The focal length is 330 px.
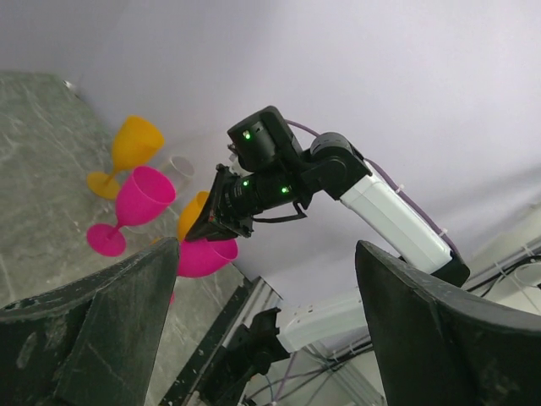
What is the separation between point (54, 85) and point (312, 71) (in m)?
0.618

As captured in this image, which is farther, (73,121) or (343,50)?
(73,121)

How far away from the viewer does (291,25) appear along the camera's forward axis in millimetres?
704

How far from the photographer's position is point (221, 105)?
789 mm

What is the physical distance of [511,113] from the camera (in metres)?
0.690

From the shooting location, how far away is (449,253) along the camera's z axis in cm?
44.6

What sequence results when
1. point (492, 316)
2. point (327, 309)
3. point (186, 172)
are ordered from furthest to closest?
point (186, 172) → point (327, 309) → point (492, 316)

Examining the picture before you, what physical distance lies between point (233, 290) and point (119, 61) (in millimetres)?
636

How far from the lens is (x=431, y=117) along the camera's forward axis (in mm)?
713

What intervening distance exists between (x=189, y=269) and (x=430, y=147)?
57.6 centimetres

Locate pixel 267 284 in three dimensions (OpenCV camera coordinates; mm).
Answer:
(-6, 216, 900)

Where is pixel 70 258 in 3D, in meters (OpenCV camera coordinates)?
(-0.328, 0.088, 0.541)

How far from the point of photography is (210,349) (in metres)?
0.637

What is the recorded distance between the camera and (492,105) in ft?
2.262

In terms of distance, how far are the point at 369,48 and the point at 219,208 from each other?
48.8 centimetres

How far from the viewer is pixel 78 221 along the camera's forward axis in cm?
59.7

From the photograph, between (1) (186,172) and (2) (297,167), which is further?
(1) (186,172)

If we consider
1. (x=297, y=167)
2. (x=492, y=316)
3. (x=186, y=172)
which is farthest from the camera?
(x=186, y=172)

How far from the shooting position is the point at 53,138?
0.684 m

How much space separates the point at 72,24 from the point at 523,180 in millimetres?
1063

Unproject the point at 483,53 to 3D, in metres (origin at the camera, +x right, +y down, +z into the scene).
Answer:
(0.431, -0.306, 0.660)

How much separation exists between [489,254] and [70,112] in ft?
3.475

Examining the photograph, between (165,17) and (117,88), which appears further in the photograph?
(117,88)
